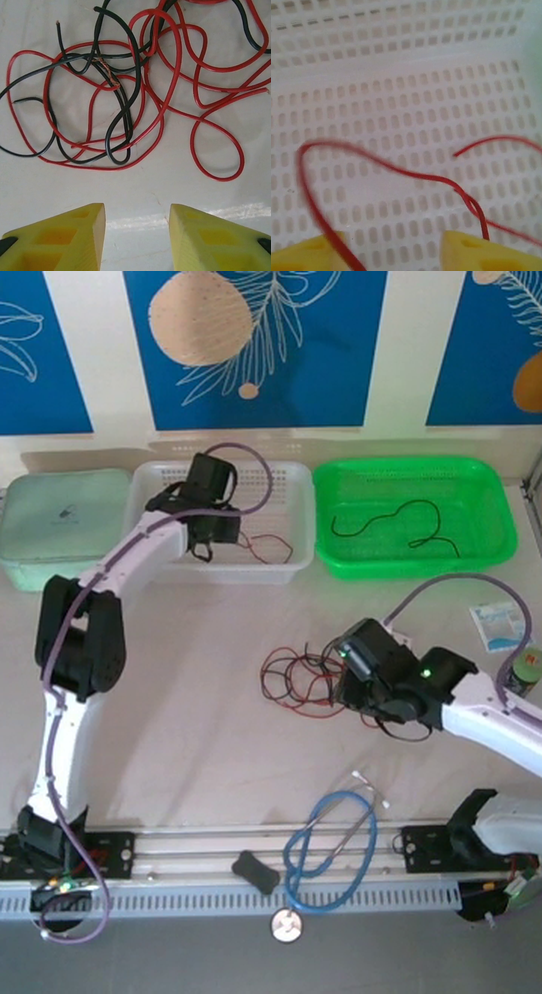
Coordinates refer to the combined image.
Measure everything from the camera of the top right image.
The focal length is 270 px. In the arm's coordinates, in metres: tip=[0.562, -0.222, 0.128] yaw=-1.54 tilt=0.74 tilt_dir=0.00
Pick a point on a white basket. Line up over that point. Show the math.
White basket: pixel (375, 24)
Where the gripper would land: (390, 236)
Error right in the image ≈ -0.009 m
Error up in the image ≈ 0.140 m
Image right, in the arm's axes = (cos(yaw), sin(yaw)) = (cos(-1.54), sin(-1.54)) = (0.031, -1.000)
Image up, in the arm's axes = (-sin(yaw), cos(yaw)) = (1.000, 0.031)
Move = error right * image right + error up * image up = -0.009 * (0.031, -1.000) + 0.140 * (1.000, 0.031) = (0.140, 0.013) m
Goal = tip + move = (0.562, -0.222) + (0.140, 0.013) = (0.702, -0.209) m
Distance to move = sqrt(0.140^2 + 0.013^2) = 0.141 m
Lined up to begin with (within 0.02 m)? 0.141 >= 0.02, so no
